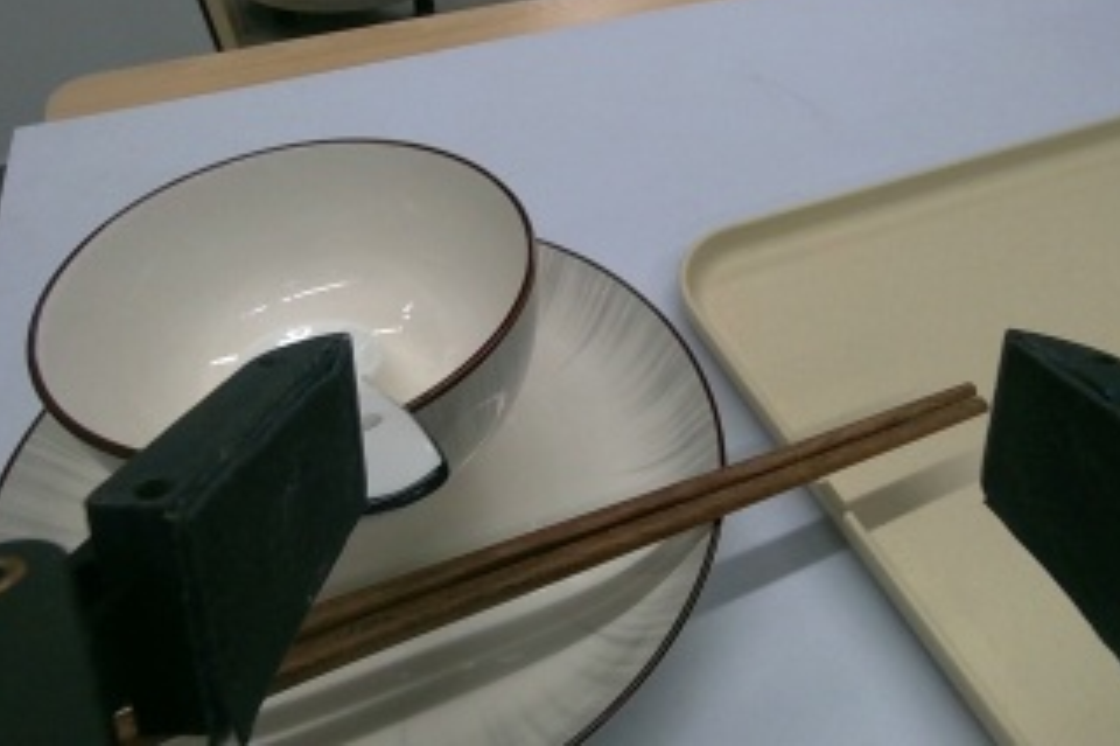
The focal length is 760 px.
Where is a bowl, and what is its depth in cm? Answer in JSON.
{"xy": [355, 236], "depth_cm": 22.4}
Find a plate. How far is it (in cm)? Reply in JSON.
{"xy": [516, 677], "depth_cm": 17.7}
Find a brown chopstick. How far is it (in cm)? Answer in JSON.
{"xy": [386, 614], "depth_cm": 15.4}
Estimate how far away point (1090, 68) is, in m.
0.407
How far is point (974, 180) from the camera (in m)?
0.321
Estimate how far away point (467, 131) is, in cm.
35.3
